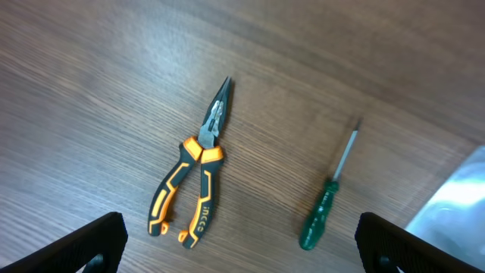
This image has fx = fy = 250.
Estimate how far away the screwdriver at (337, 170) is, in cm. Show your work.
Actual size ≈ 13.8 cm
Edge pixels: (304, 249), (360, 119)
Apparent size = √((360 − 304)² + (249 − 119)²) = 142 px
Depth = focal length × actual size ÷ apparent size = 250 × 13.8 ÷ 142 = 24.3 cm
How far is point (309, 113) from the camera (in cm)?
23.6
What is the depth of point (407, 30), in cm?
22.7
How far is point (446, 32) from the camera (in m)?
0.227
